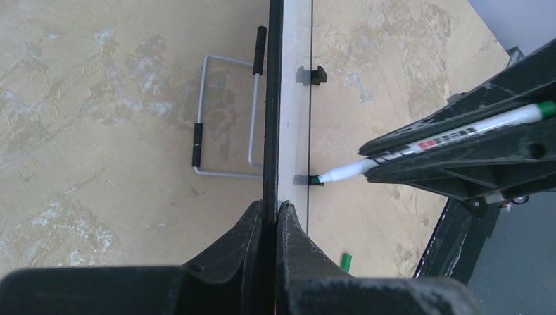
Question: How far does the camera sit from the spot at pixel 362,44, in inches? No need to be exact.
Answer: 19 in.

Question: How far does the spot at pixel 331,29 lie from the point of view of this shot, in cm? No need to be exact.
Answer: 47 cm.

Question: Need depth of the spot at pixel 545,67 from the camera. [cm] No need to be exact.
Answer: 14 cm.

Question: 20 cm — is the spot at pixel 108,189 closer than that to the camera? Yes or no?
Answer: No.

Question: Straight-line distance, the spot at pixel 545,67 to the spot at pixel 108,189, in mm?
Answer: 382 mm.

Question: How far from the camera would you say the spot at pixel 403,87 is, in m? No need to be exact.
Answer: 0.52 m.

